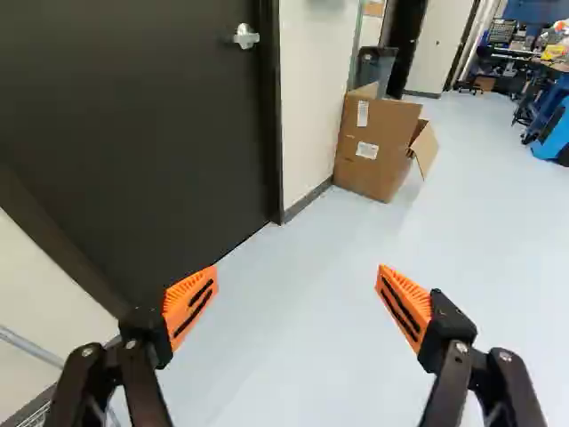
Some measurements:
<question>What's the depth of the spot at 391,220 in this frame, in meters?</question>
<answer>1.422 m</answer>
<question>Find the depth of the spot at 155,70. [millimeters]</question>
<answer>612 mm</answer>
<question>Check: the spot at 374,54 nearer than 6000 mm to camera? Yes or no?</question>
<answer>Yes</answer>
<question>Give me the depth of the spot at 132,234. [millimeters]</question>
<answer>719 mm</answer>
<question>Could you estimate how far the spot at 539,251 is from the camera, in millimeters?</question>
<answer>1249 mm</answer>
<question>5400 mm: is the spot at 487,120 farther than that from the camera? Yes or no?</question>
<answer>No</answer>
